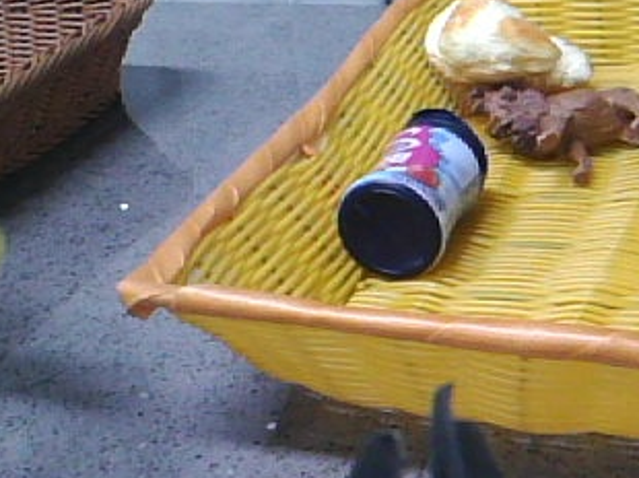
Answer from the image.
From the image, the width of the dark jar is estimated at 4.2 cm.
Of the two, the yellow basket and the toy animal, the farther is the toy animal.
